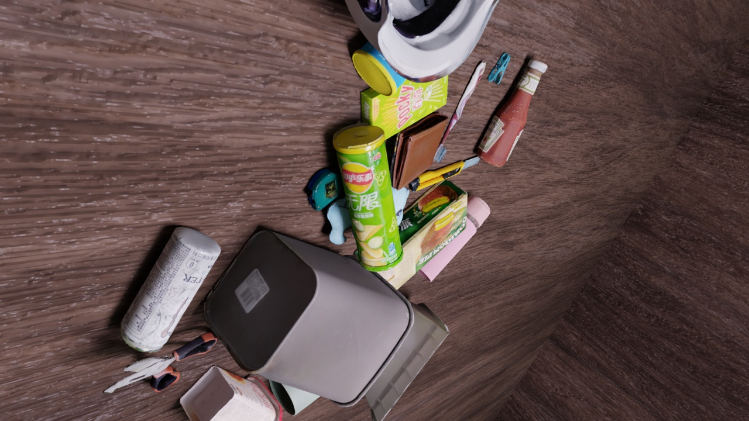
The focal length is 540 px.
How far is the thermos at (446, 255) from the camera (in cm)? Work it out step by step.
Opposite edges: (483, 200), (429, 280)
True span across the view ≈ 20.4 cm
Span in the image = √((483 − 429)² + (280 − 200)²) = 97 px
Depth = focal length × true span ÷ span in the image = 540 × 20.4 ÷ 97 = 113.6 cm
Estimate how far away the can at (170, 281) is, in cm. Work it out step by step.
Opposite edges: (201, 233), (134, 349)
True span across the view ≈ 15.9 cm
Span in the image = √((201 − 134)² + (349 − 233)²) = 134 px
Depth = focal length × true span ÷ span in the image = 540 × 15.9 ÷ 134 = 64.1 cm
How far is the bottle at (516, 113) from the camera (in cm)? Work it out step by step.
Opposite edges: (539, 61), (487, 163)
True span across the view ≈ 21.7 cm
Span in the image = √((539 − 487)² + (163 − 61)²) = 114 px
Depth = focal length × true span ÷ span in the image = 540 × 21.7 ÷ 114 = 102.8 cm
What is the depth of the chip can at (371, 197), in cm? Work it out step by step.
Opposite edges: (355, 124), (386, 270)
True span across the view ≈ 21.5 cm
Span in the image = √((386 − 355)² + (270 − 124)²) = 149 px
Depth = focal length × true span ÷ span in the image = 540 × 21.5 ÷ 149 = 77.9 cm
